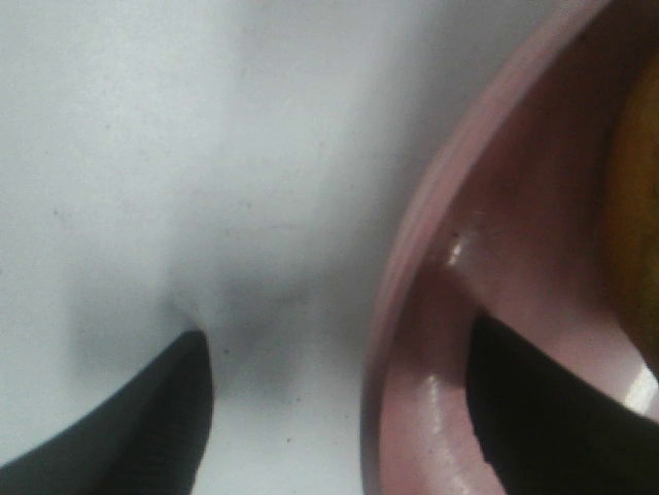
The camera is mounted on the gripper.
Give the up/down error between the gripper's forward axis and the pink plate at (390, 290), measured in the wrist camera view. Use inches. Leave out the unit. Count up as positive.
1
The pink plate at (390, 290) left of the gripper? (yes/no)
No.
